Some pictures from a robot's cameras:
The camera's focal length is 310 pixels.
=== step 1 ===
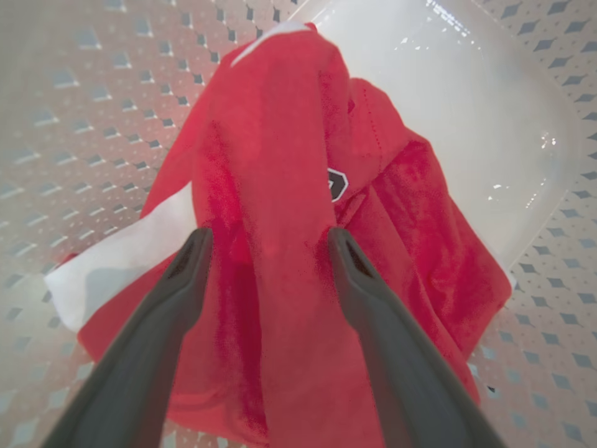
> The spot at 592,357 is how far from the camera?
11.8 centimeters
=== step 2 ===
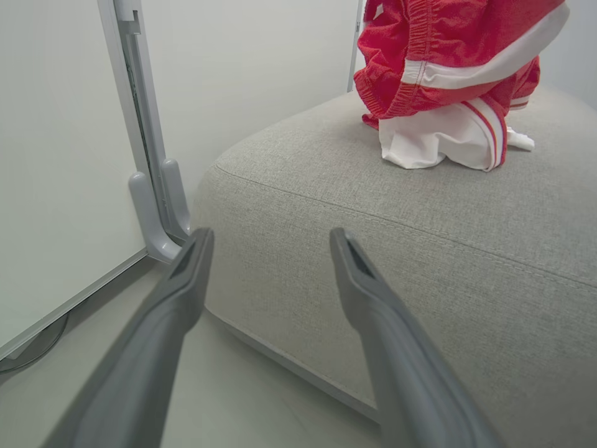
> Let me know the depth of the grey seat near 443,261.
25.2 centimeters
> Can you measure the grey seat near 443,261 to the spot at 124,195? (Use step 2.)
53.7 centimeters
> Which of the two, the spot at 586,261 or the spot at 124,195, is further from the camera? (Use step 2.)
the spot at 124,195
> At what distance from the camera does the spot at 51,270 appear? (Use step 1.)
12.5 centimeters
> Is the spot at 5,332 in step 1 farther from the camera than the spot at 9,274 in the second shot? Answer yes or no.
no
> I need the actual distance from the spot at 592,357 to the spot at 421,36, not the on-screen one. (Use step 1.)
16.7 centimeters
